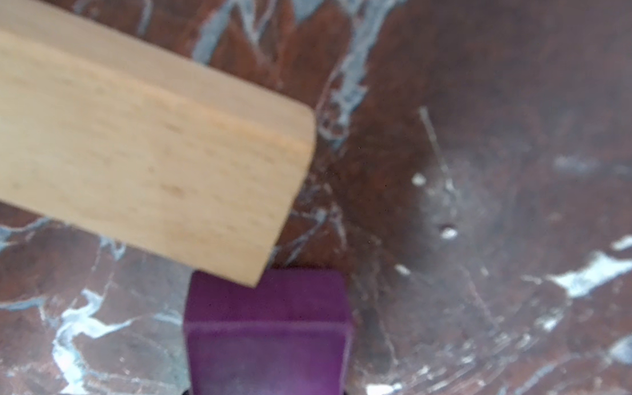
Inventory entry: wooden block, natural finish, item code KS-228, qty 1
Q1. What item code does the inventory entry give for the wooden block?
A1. The item code is KS-228.

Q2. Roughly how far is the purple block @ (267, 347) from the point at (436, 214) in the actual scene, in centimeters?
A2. 3.6

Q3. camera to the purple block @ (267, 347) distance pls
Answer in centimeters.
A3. 6.6

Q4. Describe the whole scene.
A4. A light wooden block reaches in from the left, with its end close to a purple block at the bottom edge. Both are seen against a reddish-brown, marble-like surface with pale veins. The picture is slightly blurry.

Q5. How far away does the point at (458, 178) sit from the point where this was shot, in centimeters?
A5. 6.8

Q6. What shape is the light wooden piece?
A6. A long rectangular block

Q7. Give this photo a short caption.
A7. Wooden and purple blocks on a veined surface

